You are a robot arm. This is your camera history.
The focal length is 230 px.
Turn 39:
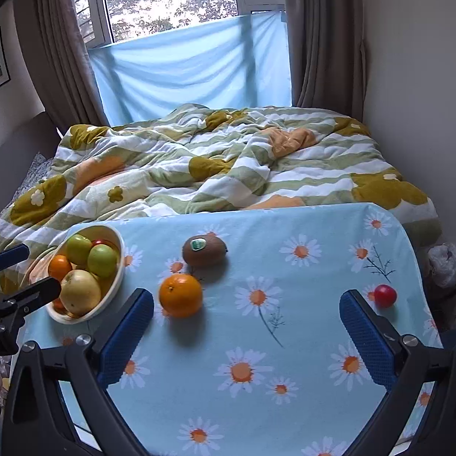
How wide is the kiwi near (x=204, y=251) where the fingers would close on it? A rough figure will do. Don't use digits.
Seven centimetres.
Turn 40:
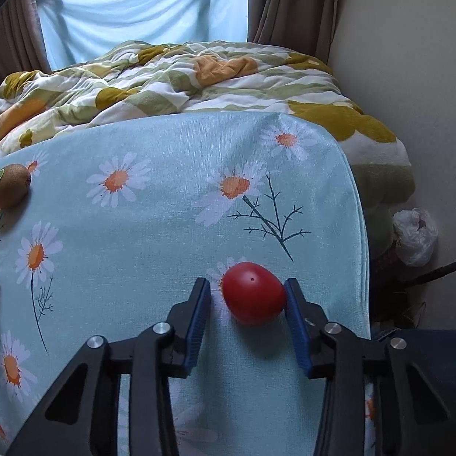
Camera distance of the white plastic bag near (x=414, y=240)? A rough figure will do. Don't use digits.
Forty-seven centimetres.
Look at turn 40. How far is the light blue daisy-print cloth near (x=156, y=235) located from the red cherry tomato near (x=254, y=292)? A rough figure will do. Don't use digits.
Eight centimetres.
